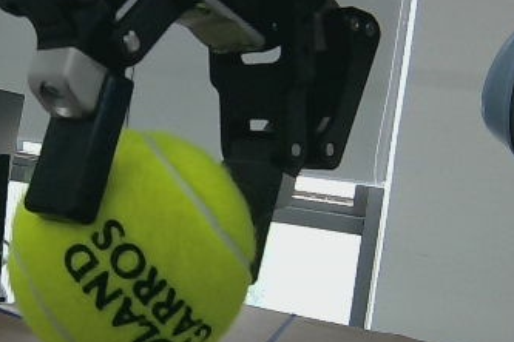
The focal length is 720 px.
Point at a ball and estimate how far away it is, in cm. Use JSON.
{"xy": [133, 293], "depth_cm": 17.2}
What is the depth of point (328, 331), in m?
1.211
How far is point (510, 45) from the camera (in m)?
0.418
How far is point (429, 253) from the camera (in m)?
2.304
